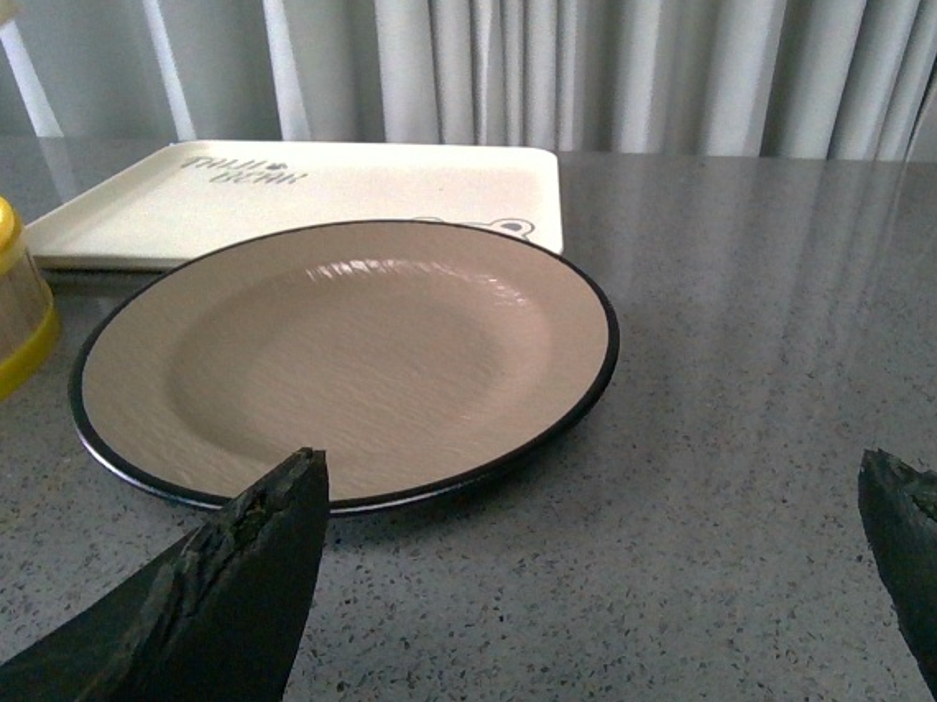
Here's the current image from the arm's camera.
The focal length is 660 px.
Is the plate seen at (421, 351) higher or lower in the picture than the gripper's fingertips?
higher
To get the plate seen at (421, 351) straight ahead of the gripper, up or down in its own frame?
down
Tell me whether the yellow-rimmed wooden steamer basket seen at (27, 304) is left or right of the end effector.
left
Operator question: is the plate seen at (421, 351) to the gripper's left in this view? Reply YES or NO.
YES
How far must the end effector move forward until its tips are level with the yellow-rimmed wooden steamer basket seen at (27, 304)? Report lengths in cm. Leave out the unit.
21
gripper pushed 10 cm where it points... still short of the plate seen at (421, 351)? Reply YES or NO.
YES
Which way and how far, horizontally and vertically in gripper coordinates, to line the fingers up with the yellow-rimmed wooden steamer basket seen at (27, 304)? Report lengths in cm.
left by 26, down by 9
